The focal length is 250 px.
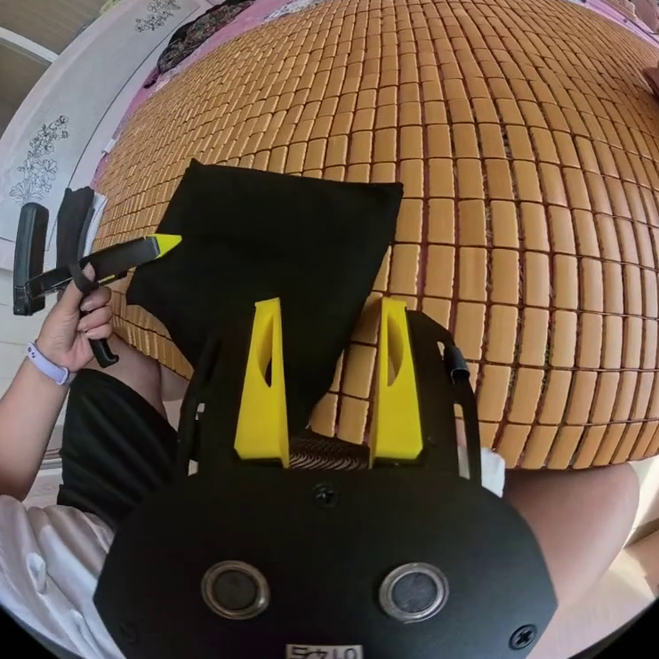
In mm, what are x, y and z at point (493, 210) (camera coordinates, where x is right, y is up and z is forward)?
(118, 81, 141)

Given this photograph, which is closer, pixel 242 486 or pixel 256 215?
pixel 242 486

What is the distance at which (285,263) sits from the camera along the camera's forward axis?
19.4cm

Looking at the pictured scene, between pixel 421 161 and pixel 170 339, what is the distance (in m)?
0.324

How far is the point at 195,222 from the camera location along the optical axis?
23.7 centimetres

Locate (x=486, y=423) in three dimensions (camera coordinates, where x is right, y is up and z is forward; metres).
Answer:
(0.103, -0.065, 0.141)

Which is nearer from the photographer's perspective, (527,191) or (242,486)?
(242,486)

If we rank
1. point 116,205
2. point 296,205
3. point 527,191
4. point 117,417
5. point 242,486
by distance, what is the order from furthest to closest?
point 116,205, point 117,417, point 296,205, point 527,191, point 242,486

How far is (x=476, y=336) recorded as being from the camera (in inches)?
5.74

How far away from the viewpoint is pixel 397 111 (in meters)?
0.172

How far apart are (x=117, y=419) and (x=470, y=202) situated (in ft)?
1.529

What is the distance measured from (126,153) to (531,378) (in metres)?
0.948

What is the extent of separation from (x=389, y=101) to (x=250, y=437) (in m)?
0.286

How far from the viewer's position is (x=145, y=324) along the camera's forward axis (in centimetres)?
29.2

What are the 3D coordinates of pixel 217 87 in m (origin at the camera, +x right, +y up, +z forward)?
(-0.215, 0.445, 0.295)

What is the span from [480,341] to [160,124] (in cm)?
73.4

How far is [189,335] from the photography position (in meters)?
0.230

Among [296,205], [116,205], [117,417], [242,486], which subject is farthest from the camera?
[116,205]

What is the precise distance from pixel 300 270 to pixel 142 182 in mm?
444

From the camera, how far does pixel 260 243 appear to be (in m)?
0.204

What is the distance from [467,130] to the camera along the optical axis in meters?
0.145

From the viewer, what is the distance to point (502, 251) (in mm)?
139

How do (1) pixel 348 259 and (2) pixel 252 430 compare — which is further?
(1) pixel 348 259
